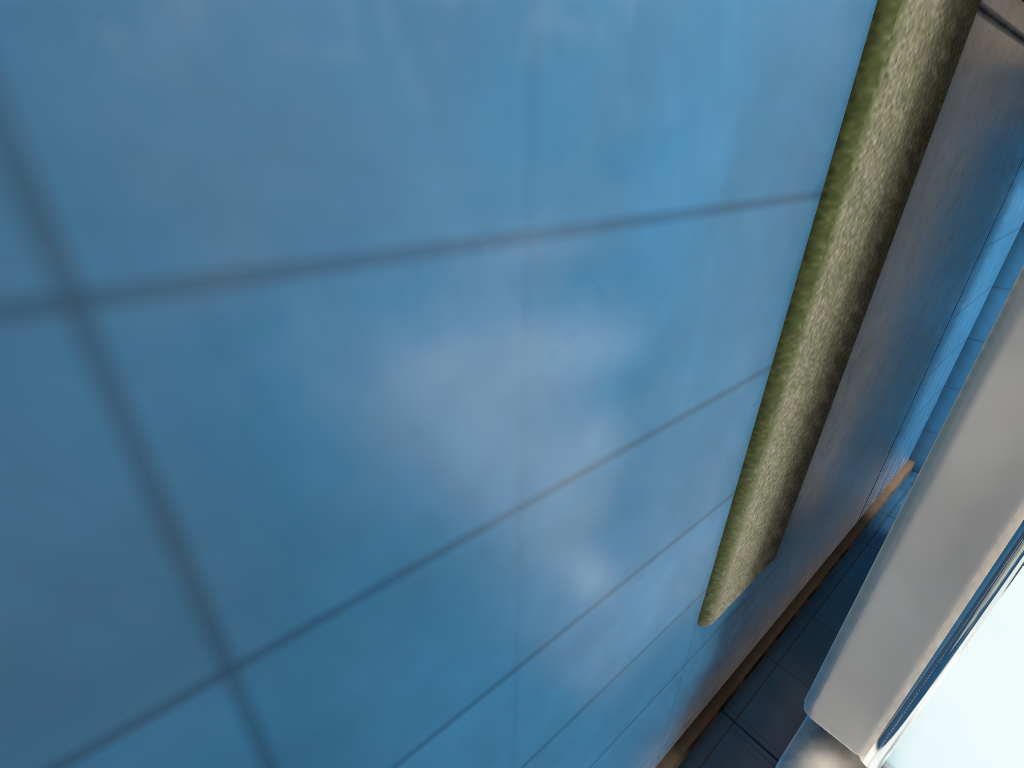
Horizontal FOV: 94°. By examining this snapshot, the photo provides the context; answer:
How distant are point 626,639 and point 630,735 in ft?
1.174

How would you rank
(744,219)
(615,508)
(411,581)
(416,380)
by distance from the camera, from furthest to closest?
1. (615,508)
2. (744,219)
3. (411,581)
4. (416,380)

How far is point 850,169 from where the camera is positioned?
1.757 ft

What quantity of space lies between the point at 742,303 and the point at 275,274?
476mm

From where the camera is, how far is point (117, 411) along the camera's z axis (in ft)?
0.641

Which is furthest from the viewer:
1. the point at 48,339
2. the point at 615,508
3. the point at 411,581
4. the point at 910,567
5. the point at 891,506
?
the point at 891,506

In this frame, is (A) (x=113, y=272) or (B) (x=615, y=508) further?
(B) (x=615, y=508)

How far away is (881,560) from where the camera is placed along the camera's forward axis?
69.1cm

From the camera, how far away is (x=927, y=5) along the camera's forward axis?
49.8cm

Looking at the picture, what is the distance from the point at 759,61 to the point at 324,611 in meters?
0.520

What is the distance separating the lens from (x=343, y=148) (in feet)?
0.699

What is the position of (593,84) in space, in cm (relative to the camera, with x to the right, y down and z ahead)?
(4.9, -18.0, 28.8)

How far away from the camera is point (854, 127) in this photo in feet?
1.695

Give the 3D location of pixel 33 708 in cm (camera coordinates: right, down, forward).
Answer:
(-21.6, 14.6, 21.6)

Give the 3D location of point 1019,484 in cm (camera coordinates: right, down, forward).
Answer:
(58.0, 11.5, 54.8)

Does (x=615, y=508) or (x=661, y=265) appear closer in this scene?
(x=661, y=265)

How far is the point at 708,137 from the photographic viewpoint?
0.378 meters

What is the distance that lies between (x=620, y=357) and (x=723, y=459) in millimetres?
348

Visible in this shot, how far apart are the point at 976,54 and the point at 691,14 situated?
751mm

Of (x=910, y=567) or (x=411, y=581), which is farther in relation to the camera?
(x=910, y=567)

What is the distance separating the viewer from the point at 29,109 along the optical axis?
5.95 inches

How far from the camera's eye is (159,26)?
0.534 feet

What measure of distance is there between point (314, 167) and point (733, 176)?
0.363 m
